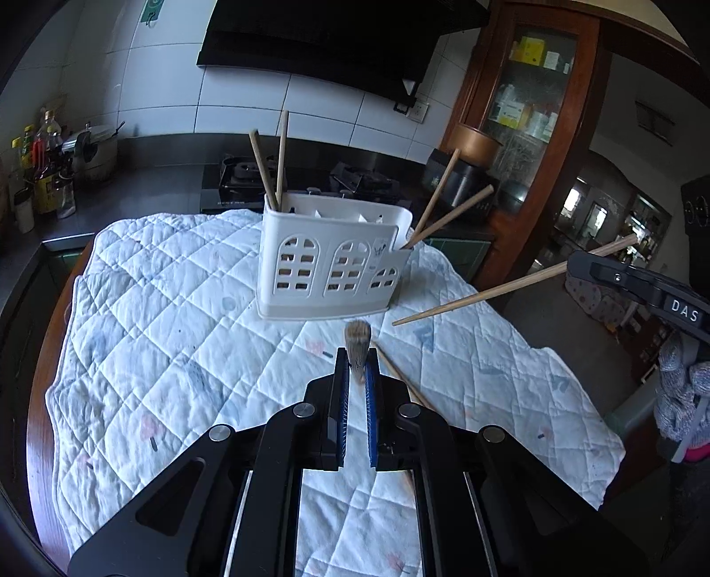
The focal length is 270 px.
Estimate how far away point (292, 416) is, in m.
0.076
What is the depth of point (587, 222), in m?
4.185
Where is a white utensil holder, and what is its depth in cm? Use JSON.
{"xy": [331, 257], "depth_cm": 30.7}
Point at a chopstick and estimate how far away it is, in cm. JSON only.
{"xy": [252, 133], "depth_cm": 18.1}
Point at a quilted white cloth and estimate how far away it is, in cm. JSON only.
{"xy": [168, 351], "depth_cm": 24.8}
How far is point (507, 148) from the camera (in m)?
1.050
